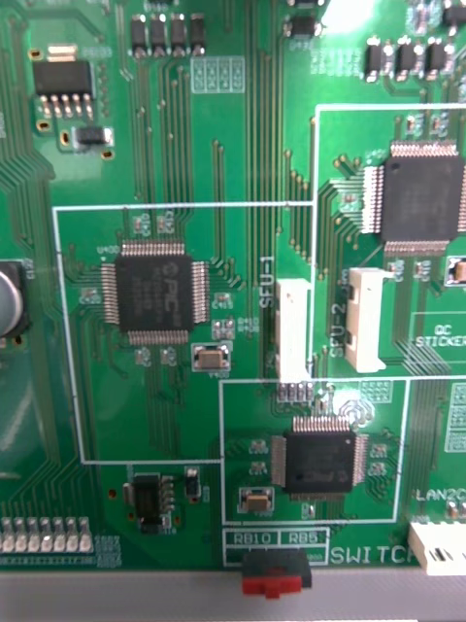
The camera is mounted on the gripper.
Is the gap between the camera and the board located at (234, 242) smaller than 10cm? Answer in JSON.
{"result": true}
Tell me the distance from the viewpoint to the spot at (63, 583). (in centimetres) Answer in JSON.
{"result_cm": 6.1}
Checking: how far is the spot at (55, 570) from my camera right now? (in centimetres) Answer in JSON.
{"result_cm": 6.1}
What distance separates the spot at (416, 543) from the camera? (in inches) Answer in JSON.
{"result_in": 2.2}
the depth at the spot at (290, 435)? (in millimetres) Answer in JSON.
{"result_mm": 54}
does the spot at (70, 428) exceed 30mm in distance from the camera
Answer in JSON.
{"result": true}
